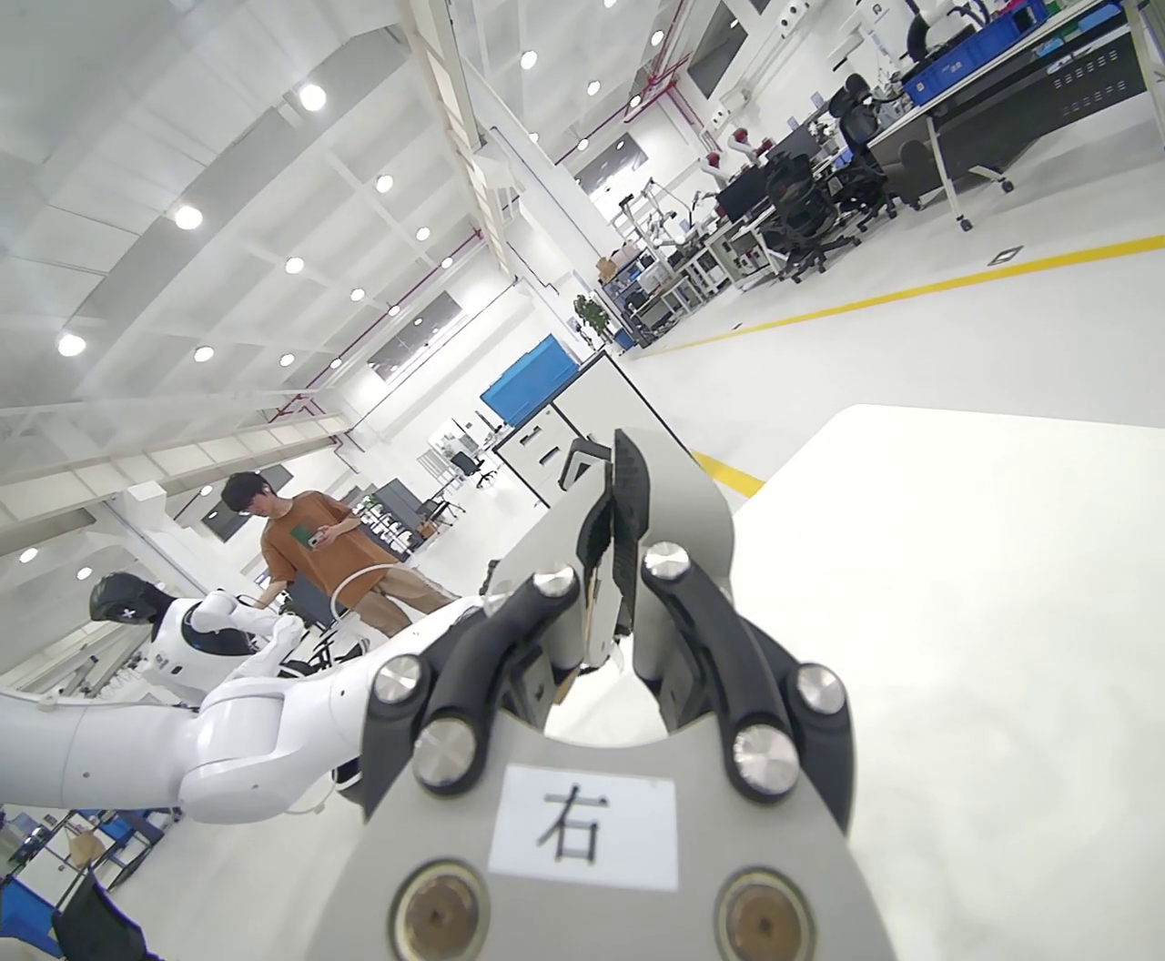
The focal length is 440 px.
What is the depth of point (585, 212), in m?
4.793
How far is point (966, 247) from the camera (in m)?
2.287
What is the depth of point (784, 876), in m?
0.051
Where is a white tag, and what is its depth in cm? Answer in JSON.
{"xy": [564, 825], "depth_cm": 5.7}
